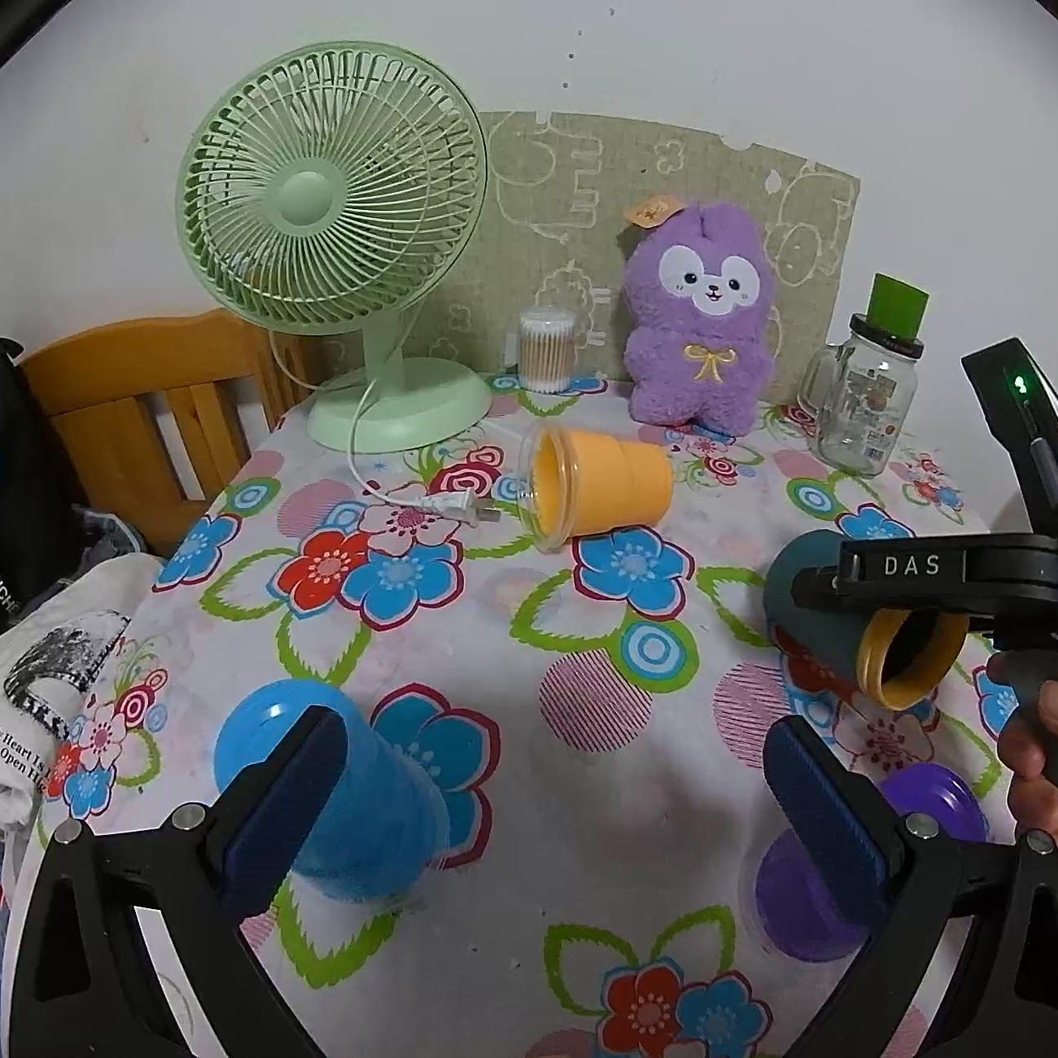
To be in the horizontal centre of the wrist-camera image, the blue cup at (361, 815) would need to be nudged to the right.
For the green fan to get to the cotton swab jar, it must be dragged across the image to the right.
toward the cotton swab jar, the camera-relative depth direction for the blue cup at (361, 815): farther
